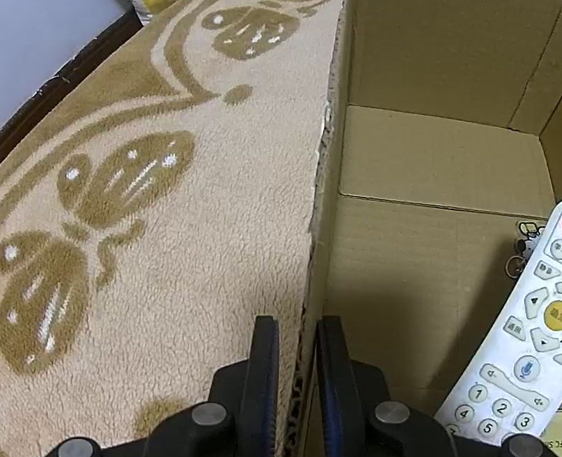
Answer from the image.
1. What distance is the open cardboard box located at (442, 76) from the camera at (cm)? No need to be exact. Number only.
23
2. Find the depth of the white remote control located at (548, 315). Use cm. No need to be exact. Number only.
14
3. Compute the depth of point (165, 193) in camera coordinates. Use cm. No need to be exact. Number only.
28
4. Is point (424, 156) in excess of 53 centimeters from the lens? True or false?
False
